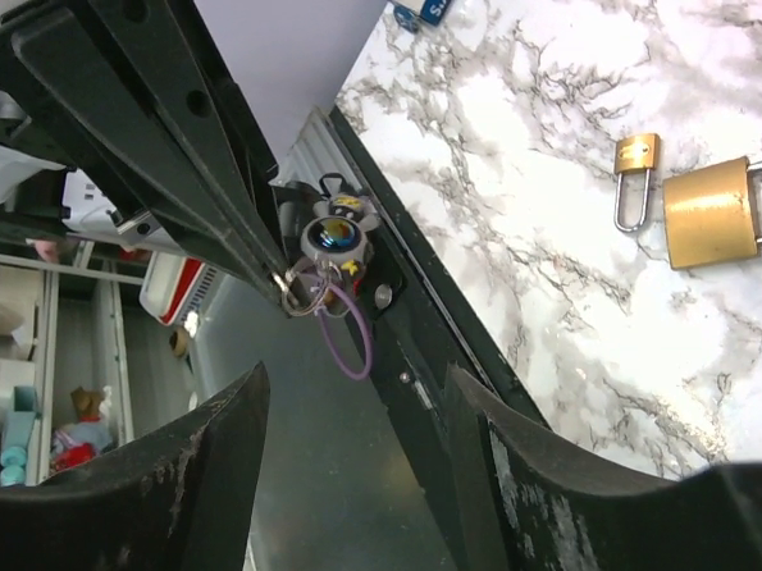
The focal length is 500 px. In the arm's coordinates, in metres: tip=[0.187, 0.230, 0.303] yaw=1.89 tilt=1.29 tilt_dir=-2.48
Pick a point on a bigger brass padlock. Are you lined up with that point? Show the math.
Bigger brass padlock: pixel (711, 227)
Where the gripper would land if it went straight down: (701, 408)
Gap right in the image: about 0.030 m
Gap up in the image: about 0.114 m
Image right, in the arm's axes = (cos(yaw), sin(yaw)) = (cos(1.89), sin(1.89)) = (-0.314, 0.949)
Image up, in the arm's axes = (-sin(yaw), cos(yaw)) = (-0.949, -0.314)
Move = gap right * image right + gap up * image up = 0.030 * (-0.314, 0.949) + 0.114 * (-0.949, -0.314) = (-0.118, -0.007) m
Target = tip + move = (0.187, 0.230) + (-0.118, -0.007) = (0.069, 0.223) m
Length of the move = sqrt((-0.118)^2 + (-0.007)^2) = 0.118 m
Lined up (within 0.02 m)? 0.118 >= 0.02, so no
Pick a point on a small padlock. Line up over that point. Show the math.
Small padlock: pixel (637, 152)
Where the gripper would land if it went straight down: (701, 408)
Gap right in the image: about -0.008 m
Gap up in the image: about 0.190 m
Image right, in the arm's axes = (cos(yaw), sin(yaw)) = (cos(1.89), sin(1.89)) = (-0.314, 0.949)
Image up, in the arm's axes = (-sin(yaw), cos(yaw)) = (-0.949, -0.314)
Move = gap right * image right + gap up * image up = -0.008 * (-0.314, 0.949) + 0.190 * (-0.949, -0.314) = (-0.178, -0.067) m
Target = tip + move = (0.187, 0.230) + (-0.178, -0.067) = (0.009, 0.163) m
Length of the move = sqrt((-0.178)^2 + (-0.067)^2) = 0.190 m
Lined up to begin with (within 0.02 m)? 0.190 >= 0.02, so no
